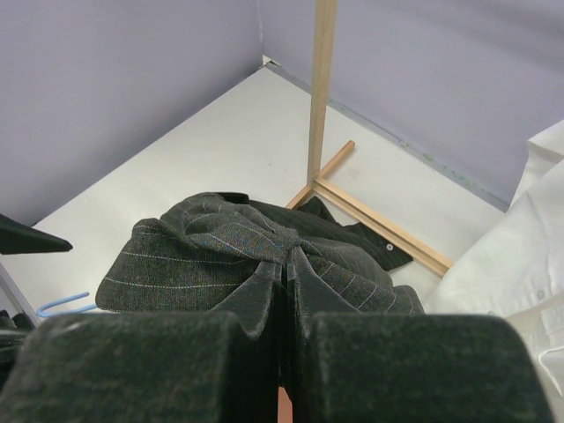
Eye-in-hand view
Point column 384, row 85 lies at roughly 70.8 centimetres from the camera.
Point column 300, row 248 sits 13.9 centimetres from the camera.
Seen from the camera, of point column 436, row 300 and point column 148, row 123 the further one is point column 148, row 123.
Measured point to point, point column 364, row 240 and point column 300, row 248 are 49.4 centimetres apart.
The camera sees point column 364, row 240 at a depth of 61.4 centimetres.
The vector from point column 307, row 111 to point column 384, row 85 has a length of 18.1 centimetres.
